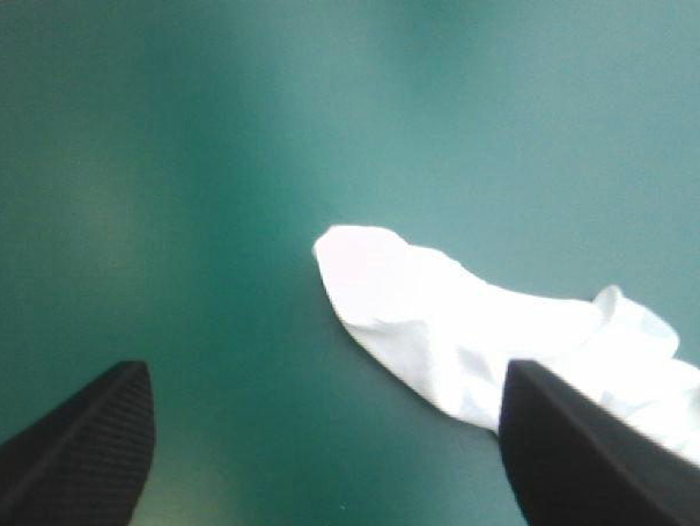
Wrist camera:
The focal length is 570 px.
1. Is the T-shirt located at (422, 313) right of the gripper or left of it? Answer in a sentence.
It's right for the T-shirt located at (422, 313).
2. I need the approach-axis distance from the fingertips to the T-shirt located at (422, 313). Tell me briefly.
199mm.
